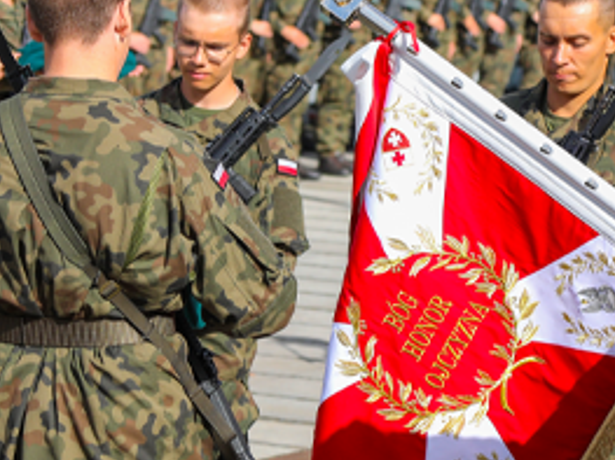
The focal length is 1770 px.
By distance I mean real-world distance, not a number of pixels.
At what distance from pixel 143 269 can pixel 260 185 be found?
1.45 meters

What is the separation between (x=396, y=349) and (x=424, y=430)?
23 centimetres

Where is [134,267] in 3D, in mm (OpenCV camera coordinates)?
(-358, 78, 3653)

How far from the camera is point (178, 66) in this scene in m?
5.26

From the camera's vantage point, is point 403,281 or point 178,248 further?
point 403,281

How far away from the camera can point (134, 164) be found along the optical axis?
359 centimetres

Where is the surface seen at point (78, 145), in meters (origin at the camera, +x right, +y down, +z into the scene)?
(-0.47, -0.17, 3.59)

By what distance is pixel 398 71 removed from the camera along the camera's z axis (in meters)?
4.84

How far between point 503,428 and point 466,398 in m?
0.12

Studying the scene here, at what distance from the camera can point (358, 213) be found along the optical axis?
4.82 metres

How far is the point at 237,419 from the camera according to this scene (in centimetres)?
422

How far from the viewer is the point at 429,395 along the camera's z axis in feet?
15.3

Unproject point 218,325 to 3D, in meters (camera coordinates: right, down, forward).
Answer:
(-0.19, 0.21, 3.88)

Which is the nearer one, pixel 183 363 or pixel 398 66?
pixel 183 363

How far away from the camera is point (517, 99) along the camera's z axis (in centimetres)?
565

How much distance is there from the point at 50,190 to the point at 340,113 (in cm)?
1200

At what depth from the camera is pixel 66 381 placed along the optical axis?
368 cm

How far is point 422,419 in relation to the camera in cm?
467

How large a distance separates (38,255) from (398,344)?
1371 millimetres

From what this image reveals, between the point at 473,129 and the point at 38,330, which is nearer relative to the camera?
the point at 38,330

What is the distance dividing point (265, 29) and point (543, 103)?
986cm
